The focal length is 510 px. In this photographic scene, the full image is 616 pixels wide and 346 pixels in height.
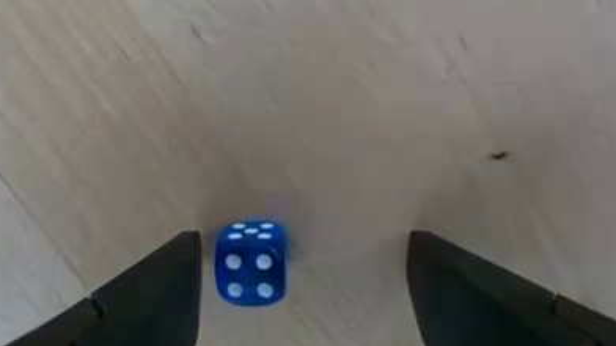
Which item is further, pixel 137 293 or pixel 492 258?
pixel 492 258

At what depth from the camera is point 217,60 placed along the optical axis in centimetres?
10.1

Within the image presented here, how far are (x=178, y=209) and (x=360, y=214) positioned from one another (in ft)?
0.13

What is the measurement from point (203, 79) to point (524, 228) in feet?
0.24

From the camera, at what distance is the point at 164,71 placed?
0.10m

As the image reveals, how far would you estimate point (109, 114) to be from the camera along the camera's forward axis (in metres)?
0.10

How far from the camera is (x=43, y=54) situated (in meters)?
0.10

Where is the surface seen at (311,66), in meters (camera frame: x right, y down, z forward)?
(0.001, -0.021, 0.102)

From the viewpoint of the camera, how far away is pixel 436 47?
0.10 metres

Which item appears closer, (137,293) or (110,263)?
(137,293)

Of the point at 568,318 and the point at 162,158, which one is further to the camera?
the point at 162,158

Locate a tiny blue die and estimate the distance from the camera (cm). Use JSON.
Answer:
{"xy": [253, 265], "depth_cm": 9.9}

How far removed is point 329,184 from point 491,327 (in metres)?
0.04

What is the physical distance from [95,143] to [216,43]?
3.4 centimetres

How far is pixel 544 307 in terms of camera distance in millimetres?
75

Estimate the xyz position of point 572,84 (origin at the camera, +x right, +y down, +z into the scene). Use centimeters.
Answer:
(5.1, -1.7, 10.3)

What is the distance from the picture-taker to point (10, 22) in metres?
0.10

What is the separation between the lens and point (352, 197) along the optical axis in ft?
0.35
